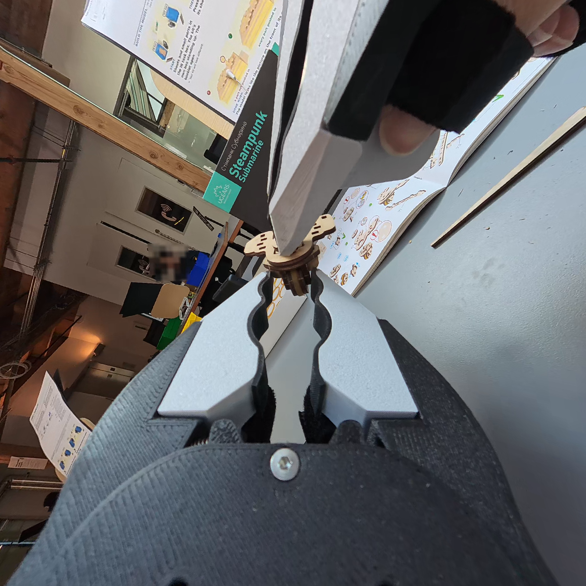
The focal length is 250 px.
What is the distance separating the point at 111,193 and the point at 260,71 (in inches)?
194.22

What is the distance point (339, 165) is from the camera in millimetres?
76

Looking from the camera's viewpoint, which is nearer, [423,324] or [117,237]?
[423,324]

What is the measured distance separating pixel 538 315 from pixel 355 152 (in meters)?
0.128

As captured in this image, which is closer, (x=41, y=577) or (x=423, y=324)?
(x=41, y=577)

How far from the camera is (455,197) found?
193 millimetres

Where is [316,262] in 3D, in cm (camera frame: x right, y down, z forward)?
(1.3, -1.7, 13.7)

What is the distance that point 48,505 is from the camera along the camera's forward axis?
3.347 meters

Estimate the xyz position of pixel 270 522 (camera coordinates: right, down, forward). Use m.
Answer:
(-0.004, 0.040, 0.043)

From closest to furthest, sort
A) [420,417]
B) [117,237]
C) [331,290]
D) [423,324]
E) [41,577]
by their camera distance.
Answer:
[41,577] → [420,417] → [331,290] → [423,324] → [117,237]

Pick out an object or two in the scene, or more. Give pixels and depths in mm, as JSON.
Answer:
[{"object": "plate", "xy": [323, 226], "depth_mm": 141}, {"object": "thin wooden strip", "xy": [507, 177], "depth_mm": 160}]

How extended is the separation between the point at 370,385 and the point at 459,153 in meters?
0.219

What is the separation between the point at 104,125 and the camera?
7.099ft

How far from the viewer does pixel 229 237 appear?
5.979 ft

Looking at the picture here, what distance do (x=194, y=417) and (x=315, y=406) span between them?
36mm

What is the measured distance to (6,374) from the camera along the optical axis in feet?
14.274

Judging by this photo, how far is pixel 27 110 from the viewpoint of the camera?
3.006 meters

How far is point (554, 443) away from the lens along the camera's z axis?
0.337ft
